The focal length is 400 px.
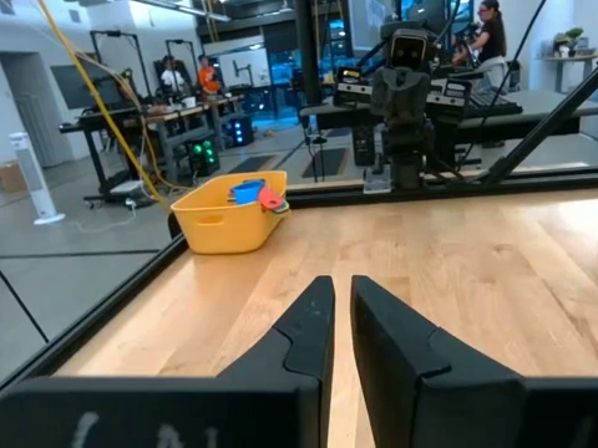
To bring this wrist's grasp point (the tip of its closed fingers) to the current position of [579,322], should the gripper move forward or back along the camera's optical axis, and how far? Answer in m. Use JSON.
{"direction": "forward", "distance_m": 0.246}

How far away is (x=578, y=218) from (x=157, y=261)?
2.020 feet

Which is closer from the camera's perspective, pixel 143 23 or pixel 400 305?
pixel 400 305

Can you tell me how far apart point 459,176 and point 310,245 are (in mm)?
327

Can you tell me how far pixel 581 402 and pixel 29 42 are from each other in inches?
274.79

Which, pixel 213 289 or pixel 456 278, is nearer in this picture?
pixel 456 278

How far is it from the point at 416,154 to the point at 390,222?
152 millimetres

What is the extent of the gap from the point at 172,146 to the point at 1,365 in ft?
8.705

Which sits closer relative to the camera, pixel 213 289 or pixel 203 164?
pixel 213 289

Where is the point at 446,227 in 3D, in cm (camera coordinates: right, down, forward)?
(22.3, 0.5, 60.3)

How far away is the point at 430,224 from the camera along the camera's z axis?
0.623 m

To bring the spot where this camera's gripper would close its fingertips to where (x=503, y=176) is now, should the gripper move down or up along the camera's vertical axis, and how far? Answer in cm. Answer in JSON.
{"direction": "up", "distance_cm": 10.6}

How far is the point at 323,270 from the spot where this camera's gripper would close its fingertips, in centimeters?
42.4

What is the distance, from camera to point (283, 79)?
16.895ft

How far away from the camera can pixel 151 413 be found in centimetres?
3.6

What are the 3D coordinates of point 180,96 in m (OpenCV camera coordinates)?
(-1.337, -1.439, 4.589)

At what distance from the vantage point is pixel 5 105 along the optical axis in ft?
17.682

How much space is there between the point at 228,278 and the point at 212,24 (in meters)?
5.434

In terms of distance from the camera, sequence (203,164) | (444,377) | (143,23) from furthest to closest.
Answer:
1. (143,23)
2. (203,164)
3. (444,377)

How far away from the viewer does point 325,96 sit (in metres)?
1.196

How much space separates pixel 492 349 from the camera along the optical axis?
343mm

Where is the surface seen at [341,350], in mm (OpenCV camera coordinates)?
(40, 118, 373)

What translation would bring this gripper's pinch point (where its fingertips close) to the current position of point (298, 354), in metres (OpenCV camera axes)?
(-0.013, 0.001, -0.044)

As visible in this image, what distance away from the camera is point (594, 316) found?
36.1 centimetres

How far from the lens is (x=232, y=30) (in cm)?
526.4

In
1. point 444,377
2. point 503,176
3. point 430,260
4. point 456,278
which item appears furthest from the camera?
point 503,176

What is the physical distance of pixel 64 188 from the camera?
5389 mm
